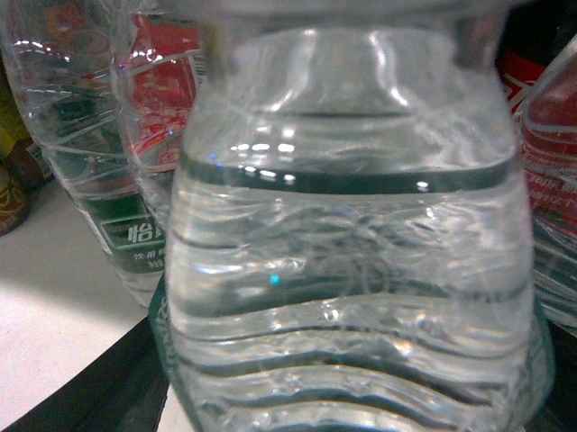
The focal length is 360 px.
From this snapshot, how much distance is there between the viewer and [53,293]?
26.4 cm

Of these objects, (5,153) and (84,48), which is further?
(5,153)

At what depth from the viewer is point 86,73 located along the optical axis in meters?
0.129

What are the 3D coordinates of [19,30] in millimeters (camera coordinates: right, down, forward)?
(-98, -70, 127)

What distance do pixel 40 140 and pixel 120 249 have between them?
0.196 ft

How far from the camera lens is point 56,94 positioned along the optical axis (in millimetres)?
134

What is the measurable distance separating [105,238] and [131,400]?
12.6 cm

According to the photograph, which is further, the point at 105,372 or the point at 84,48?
the point at 84,48

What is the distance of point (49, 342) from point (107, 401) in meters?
0.219

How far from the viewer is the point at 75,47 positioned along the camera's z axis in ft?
0.411

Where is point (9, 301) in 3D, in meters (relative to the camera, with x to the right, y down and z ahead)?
(-0.210, 0.055, 0.262)

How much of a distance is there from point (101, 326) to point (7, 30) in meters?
0.181

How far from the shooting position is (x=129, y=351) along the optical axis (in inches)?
2.88

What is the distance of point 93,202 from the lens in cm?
16.1

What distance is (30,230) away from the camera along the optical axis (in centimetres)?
31.4

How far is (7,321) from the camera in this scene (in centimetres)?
24.9

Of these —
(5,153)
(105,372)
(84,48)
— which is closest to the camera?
(105,372)

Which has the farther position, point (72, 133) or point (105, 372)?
point (72, 133)

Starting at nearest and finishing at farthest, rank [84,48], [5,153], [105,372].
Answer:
[105,372] → [84,48] → [5,153]

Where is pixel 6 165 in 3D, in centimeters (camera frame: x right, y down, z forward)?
(-25.3, -5.4, 31.2)

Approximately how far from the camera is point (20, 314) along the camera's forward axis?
0.253 m

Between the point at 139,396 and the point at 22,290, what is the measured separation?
26.2 cm
